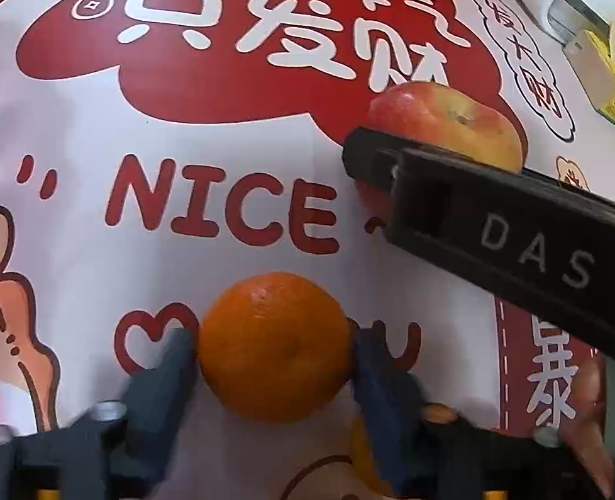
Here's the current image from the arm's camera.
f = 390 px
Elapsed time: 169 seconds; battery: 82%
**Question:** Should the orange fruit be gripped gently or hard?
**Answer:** Gently

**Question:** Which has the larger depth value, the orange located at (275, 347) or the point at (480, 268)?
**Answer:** the orange located at (275, 347)

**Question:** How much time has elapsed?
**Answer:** 169 seconds have elapsed.

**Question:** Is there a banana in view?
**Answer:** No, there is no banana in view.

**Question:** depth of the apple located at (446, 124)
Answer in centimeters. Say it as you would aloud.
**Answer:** twelve centimetres

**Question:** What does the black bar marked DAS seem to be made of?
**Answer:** It seems to be made of hard plastic or metal.

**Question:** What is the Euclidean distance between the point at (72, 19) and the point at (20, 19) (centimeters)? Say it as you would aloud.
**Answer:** four centimetres

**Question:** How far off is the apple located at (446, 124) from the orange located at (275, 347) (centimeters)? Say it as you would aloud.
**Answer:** nine centimetres

